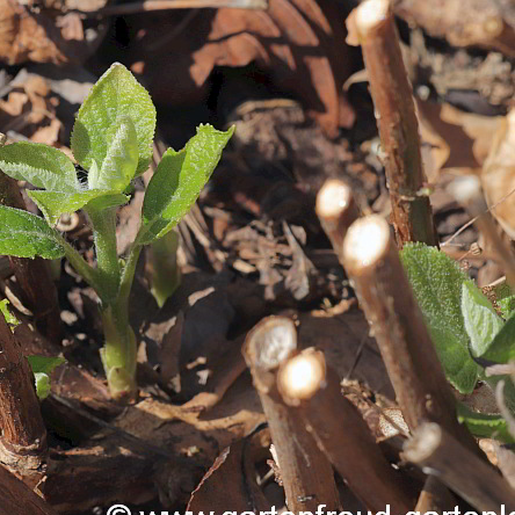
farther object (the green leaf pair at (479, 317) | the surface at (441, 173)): the surface at (441, 173)
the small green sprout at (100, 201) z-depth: 13.5 inches
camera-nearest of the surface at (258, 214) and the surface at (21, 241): the surface at (21, 241)
